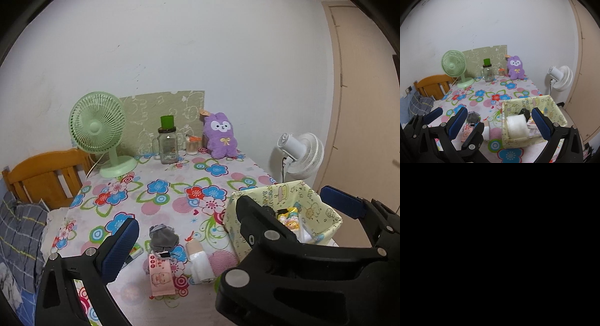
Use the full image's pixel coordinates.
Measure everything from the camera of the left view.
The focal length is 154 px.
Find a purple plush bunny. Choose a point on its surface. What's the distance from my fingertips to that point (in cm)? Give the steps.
Where the fingertips would meet: at (201, 215), depth ≈ 13.1 cm
Purple plush bunny: at (220, 138), depth ≈ 63.1 cm
Forward = object depth − fingertip depth = 63.1 − 13.1 = 50.0 cm
Right of the fingertips ≈ 7.8 cm
Down from the fingertips ≈ -19.0 cm
Total distance = √(forward² + right² + down²) = √(50.0² + 7.8² + (-19.0)²) = 54.1 cm
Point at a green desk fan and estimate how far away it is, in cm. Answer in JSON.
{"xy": [97, 130], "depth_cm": 38.7}
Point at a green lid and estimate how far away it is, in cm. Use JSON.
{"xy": [167, 122], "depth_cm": 54.2}
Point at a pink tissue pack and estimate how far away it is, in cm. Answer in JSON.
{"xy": [161, 278], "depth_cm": 21.7}
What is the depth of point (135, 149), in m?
0.683
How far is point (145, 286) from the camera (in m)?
0.208
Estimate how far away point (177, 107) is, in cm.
64.3
